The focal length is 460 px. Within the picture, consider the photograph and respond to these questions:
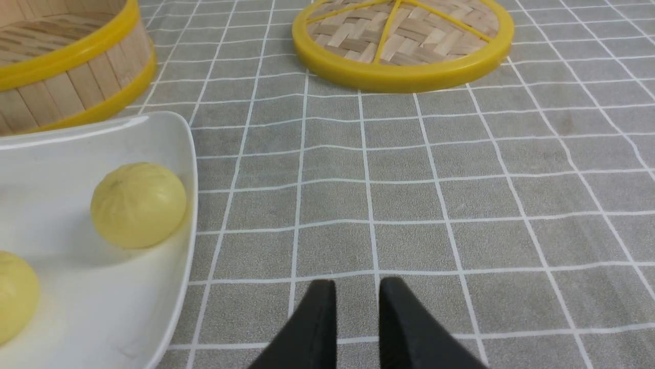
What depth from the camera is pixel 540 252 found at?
0.897 ft

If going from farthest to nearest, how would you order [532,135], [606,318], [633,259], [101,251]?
[532,135]
[101,251]
[633,259]
[606,318]

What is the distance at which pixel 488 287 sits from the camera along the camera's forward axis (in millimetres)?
258

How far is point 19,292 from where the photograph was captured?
0.778ft

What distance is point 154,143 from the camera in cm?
35.6

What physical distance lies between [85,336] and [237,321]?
7.8cm

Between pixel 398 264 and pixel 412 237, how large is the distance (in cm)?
2.4

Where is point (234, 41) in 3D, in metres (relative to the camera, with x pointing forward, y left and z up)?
(0.517, 0.115, 0.168)

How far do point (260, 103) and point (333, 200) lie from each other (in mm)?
150

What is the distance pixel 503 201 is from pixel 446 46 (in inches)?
7.27

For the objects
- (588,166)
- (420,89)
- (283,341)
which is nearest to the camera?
(283,341)

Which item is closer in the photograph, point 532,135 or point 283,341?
point 283,341

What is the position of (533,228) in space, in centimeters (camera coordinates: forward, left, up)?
(28.8, -12.1, -2.2)

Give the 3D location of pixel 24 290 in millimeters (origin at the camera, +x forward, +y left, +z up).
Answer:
(241, 162, -51)

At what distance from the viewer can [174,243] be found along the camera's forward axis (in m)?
0.28

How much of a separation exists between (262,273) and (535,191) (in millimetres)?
187

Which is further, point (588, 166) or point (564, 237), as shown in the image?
point (588, 166)

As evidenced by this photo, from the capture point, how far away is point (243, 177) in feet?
1.12

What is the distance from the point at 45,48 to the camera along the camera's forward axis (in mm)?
467

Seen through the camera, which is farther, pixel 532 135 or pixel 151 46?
pixel 151 46

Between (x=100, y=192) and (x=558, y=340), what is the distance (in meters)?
0.26

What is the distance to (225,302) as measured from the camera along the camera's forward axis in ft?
0.86

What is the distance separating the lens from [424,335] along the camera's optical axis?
0.09m
